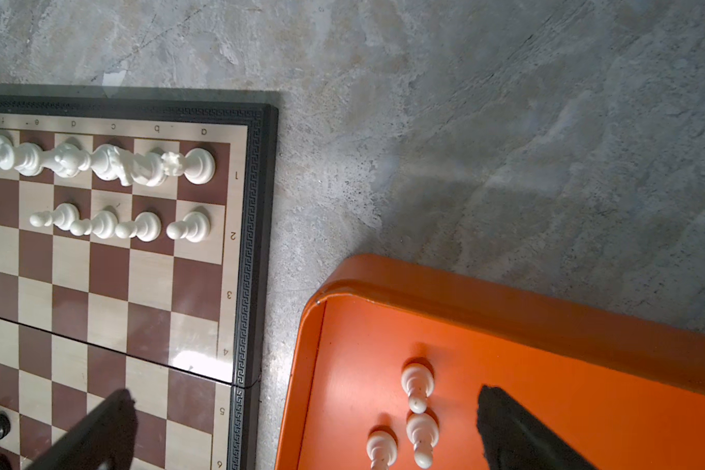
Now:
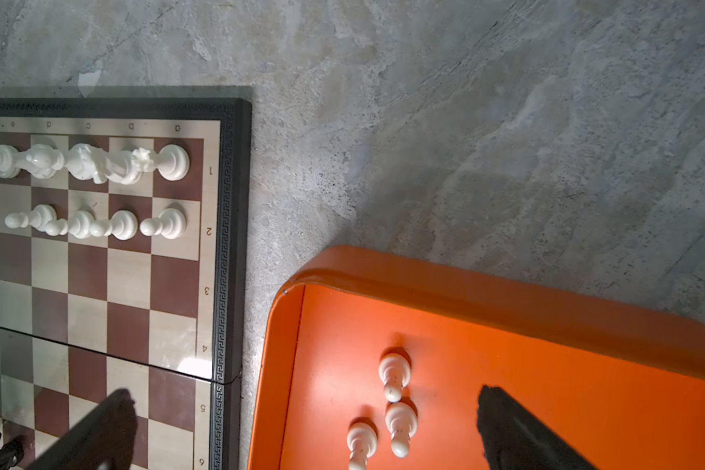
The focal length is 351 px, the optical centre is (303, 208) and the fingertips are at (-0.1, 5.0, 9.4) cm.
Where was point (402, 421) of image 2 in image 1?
[424, 431]
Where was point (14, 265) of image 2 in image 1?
[34, 262]
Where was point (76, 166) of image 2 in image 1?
[102, 167]
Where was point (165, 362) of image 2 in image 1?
[185, 363]
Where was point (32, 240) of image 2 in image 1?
[54, 238]
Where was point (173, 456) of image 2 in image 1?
[191, 458]
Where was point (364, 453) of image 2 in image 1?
[385, 462]
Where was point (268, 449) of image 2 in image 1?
[289, 454]
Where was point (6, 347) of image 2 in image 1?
[25, 343]
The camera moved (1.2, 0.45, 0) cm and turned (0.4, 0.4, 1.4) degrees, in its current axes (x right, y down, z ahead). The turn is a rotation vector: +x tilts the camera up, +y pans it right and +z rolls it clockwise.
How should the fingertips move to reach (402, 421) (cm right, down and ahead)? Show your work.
In image 1: (424, 431)
Lens distortion: small
Without the rotation = (424, 431) rotated by (-0.4, -0.4, -1.4) degrees = (427, 431)
Shift in x = 427 - 402 = 25 px
Pixels from centre = 427 - 303 = 124 px
Depth = (focal length * move right - pixels from centre * move ahead) / shift = (351 * 1.2 - 124 * 0) / 25 = (421.2 - 0) / 25 = 421.2 / 25 = 16.8 cm
Right of the camera ~ 4.7 cm
Down from the camera ~ 9.5 cm
Offset = (right, down, depth) - fingertips = (4.7, 9.5, 16.8) - (-0.1, 5.0, 9.4) = (4.8, 4.5, 7.4) cm
Between the fingers? no
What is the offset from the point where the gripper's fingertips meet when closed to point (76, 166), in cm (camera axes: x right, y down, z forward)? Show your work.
In image 1: (102, 167)
Lens distortion: small
Without the rotation = (102, 167) rotated by (-0.4, -0.4, -1.4) degrees = (98, 174)
Shift in x = 98 - 76 = 22 px
Pixels from centre = 98 - 303 = -205 px
Depth = (focal length * move right - pixels from centre * move ahead) / shift = (351 * 1.2 - (-205) * 0) / 22 = (421.2 - 0) / 22 = 421.2 / 22 = 19.1 cm
Right of the camera = (x - centre x) * depth / focal length = (76 - 303) * 19.1 / 351 = -12.4 cm
Down from the camera = (y - centre y) * depth / focal length = (166 - 208) * 19.1 / 351 = -2.3 cm
Offset = (right, down, depth) - fingertips = (-12.4, -2.3, 19.1) - (-0.1, 5.0, 9.4) = (-12.3, -7.3, 9.7) cm
Between the fingers? no
